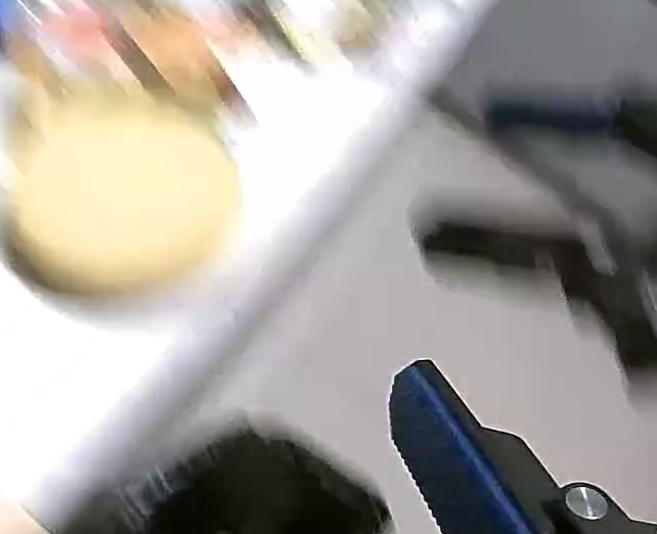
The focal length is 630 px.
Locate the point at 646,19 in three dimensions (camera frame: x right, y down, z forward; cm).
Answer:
(85.8, -58.4, 139.1)

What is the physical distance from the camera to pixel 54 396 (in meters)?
0.173

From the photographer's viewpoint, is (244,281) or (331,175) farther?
(331,175)

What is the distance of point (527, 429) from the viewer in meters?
1.288

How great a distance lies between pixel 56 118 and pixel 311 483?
19.56 inches

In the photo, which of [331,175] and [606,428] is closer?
[331,175]

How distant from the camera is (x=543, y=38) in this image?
1537mm

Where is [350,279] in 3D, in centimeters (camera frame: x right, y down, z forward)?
(4.7, 2.7, 133.6)

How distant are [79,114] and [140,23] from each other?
0.054 meters

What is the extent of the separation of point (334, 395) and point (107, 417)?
39.30 inches

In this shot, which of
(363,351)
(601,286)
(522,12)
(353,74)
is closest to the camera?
(601,286)

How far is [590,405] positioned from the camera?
4.605 ft

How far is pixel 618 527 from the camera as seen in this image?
7.9 cm

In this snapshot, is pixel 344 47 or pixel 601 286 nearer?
pixel 601 286

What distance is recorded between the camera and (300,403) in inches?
43.96

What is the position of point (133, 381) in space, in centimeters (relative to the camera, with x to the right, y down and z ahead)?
(-5.9, 3.6, 18.7)

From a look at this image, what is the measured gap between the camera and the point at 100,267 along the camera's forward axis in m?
0.185

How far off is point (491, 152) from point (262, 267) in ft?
5.755

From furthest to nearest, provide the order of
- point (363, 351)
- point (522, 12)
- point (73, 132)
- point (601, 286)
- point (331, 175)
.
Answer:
point (522, 12) > point (363, 351) > point (331, 175) > point (73, 132) > point (601, 286)

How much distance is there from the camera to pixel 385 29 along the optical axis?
0.391 metres

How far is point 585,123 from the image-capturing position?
0.222 meters

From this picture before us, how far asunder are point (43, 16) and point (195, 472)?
446 mm

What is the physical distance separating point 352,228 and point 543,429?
2.066 ft
